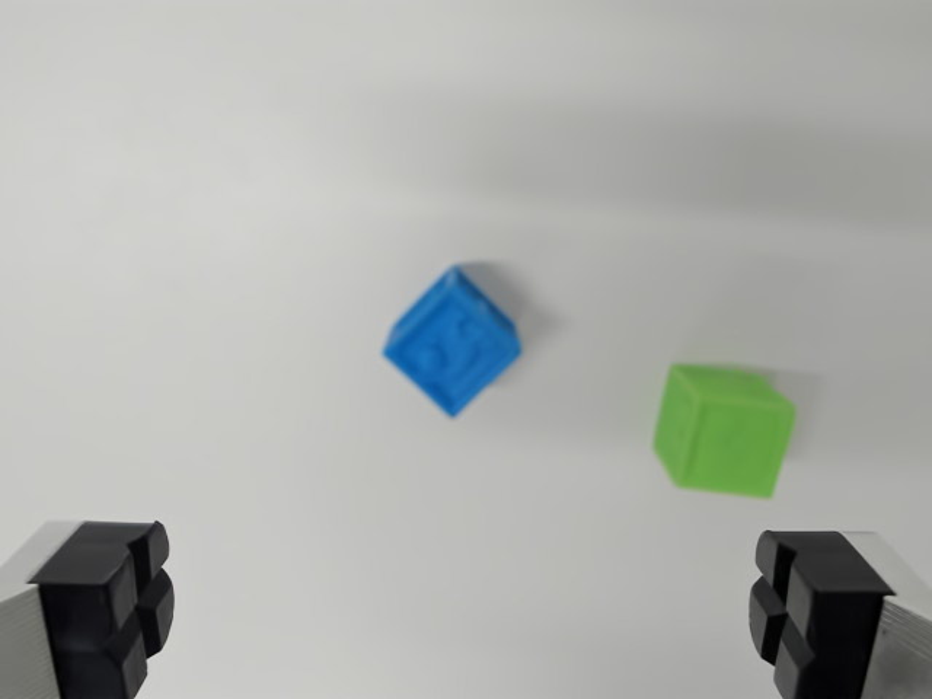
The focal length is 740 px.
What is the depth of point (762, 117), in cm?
40.5
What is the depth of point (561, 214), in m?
0.419
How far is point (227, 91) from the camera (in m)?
0.399
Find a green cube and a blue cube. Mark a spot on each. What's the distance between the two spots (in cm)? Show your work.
Green cube: pixel (721, 431), depth ≈ 40.1 cm
Blue cube: pixel (453, 341), depth ≈ 39.0 cm
Offset across the image ≈ 15.3 cm
Depth offset = 40.1 − 39.0 = 1.1 cm
Distance = √(offset across the image² + depth offset²) = √(15.3² + 1.1²) = 15.3 cm
